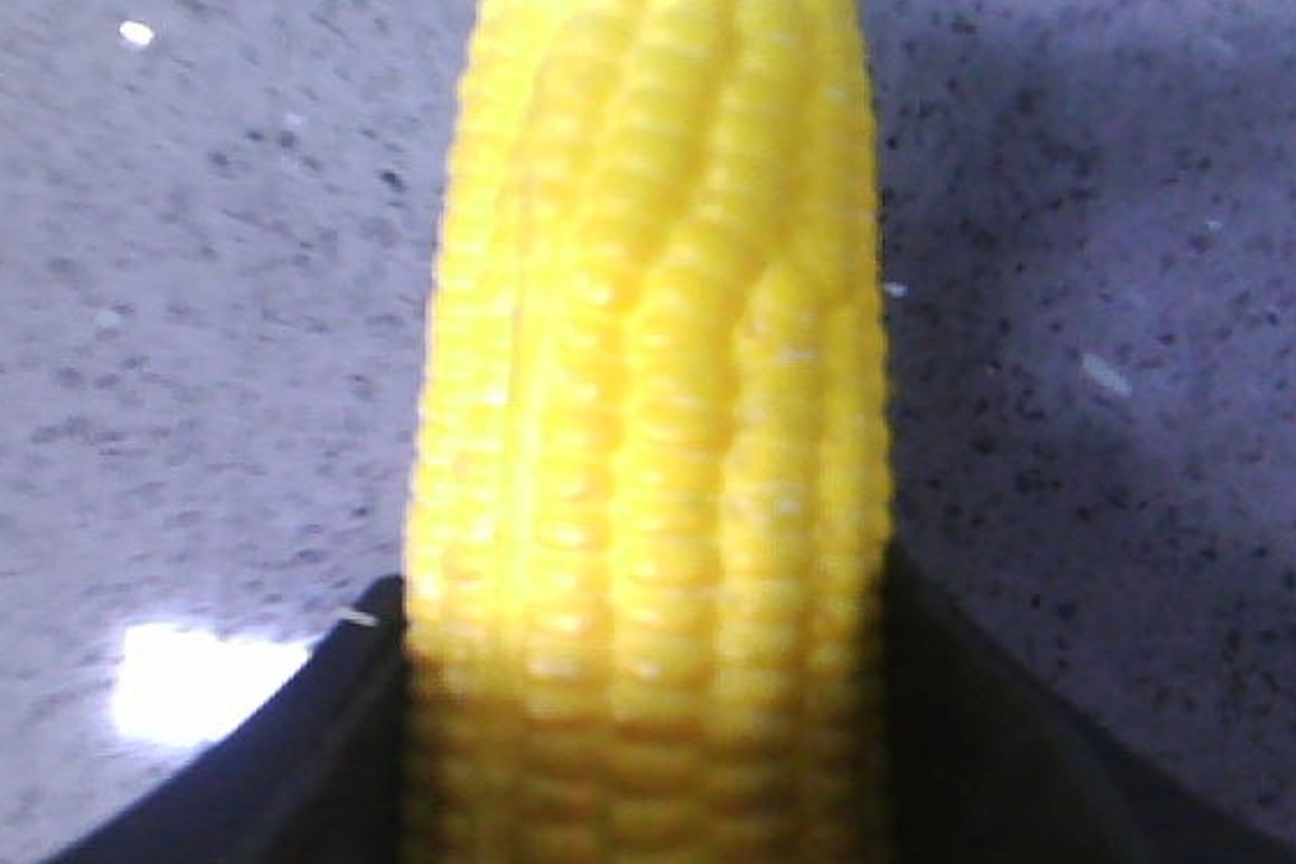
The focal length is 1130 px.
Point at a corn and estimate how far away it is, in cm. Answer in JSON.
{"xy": [650, 509], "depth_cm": 9.3}
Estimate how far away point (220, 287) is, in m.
0.17
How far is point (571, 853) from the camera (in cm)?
8.9
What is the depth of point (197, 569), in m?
0.17
